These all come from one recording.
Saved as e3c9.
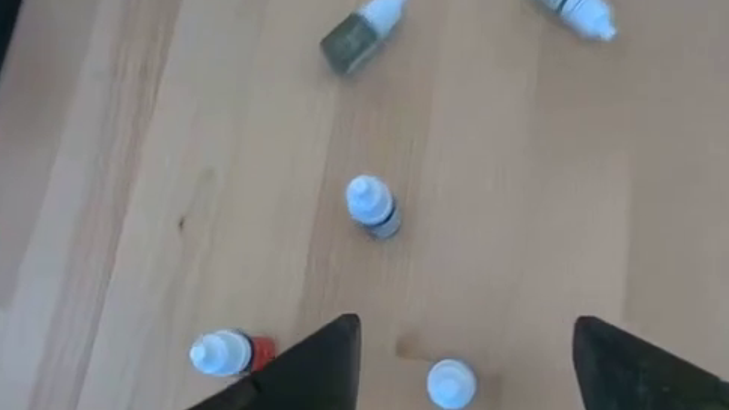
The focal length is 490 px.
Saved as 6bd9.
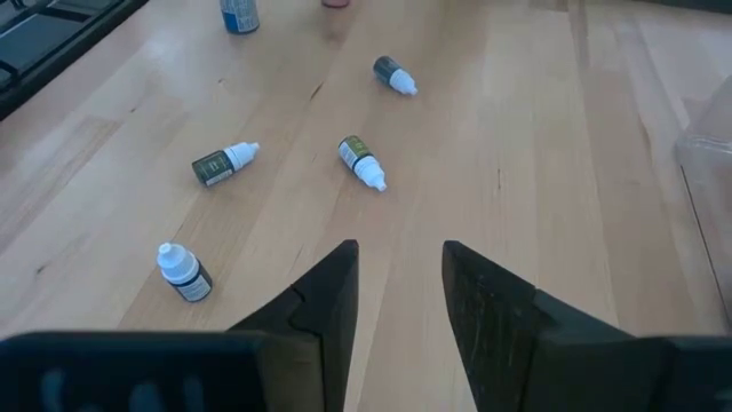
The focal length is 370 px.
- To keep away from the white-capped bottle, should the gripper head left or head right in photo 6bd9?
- Right.
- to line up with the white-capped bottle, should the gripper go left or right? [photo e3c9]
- Right.
